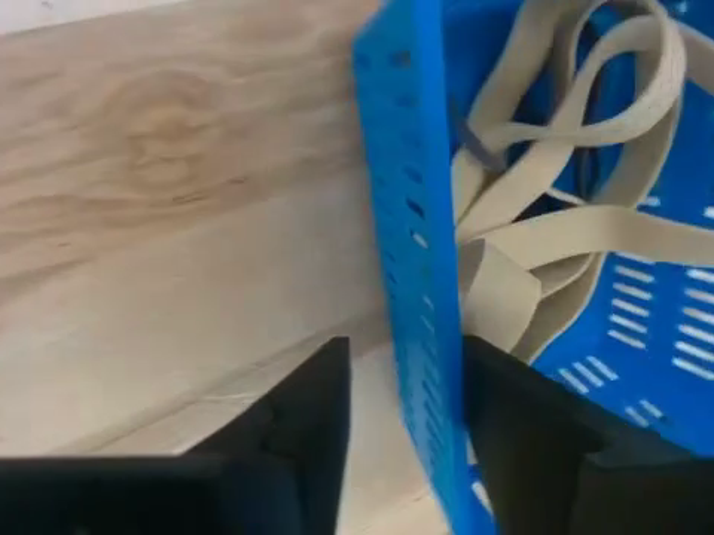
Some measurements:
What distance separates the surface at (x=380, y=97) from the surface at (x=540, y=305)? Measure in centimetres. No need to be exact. About 8 centimeters
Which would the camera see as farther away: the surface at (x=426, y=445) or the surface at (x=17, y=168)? The surface at (x=426, y=445)
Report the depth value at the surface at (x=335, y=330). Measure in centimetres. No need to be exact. About 14 centimeters
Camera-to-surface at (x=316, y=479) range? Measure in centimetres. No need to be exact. About 7 centimeters
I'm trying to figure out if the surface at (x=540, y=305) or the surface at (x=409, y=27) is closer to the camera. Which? The surface at (x=409, y=27)
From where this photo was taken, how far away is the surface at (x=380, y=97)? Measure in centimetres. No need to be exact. About 10 centimeters
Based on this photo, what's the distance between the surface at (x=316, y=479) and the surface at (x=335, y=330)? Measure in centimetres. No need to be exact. About 8 centimeters
